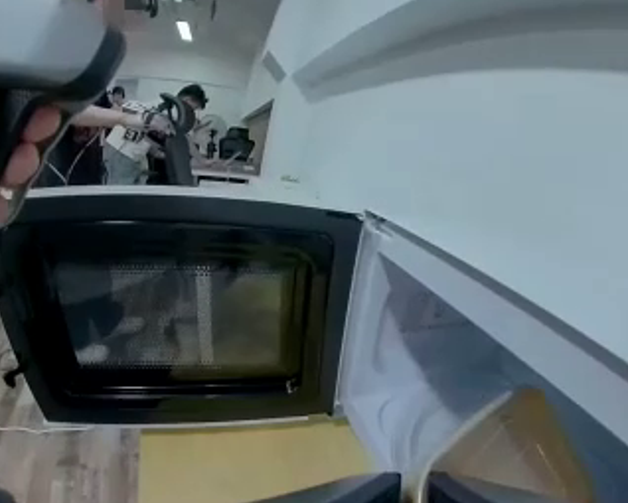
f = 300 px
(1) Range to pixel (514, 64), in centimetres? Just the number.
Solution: 54.7
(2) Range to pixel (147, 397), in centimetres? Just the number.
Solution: 29.8
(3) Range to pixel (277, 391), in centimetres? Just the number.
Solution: 31.0
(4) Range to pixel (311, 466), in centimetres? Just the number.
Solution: 26.7
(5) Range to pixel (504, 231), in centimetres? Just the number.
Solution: 52.9
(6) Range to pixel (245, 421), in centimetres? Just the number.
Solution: 31.4
